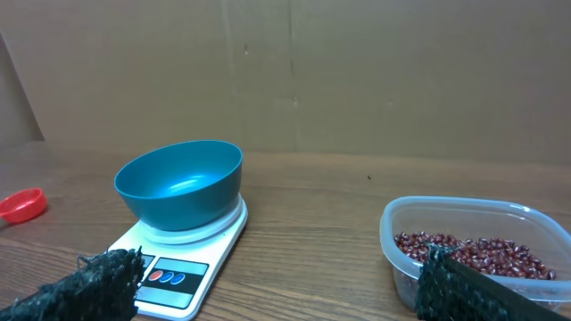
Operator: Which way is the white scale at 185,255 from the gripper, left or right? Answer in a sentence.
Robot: To line up with the white scale at 185,255, the gripper must shift left.
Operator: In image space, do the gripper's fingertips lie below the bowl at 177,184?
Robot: Yes.
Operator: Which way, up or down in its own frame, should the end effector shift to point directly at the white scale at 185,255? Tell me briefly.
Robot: Move down.
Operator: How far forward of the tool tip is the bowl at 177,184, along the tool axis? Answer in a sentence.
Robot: Along where the gripper points, the separation between its tips and the bowl at 177,184 is 32.5 centimeters.
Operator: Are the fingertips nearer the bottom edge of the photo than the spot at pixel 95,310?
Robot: No.
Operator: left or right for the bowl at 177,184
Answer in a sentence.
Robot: To bring the tool in line with the bowl at 177,184, nudge it left.
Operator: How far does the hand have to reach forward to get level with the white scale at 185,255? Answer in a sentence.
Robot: In the gripper's forward direction, the gap from the tips to the white scale at 185,255 measures 19.2 centimeters.
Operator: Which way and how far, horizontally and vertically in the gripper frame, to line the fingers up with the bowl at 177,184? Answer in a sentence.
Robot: It's 16.9 centimeters to the left and 15.4 centimeters down in the gripper's frame.
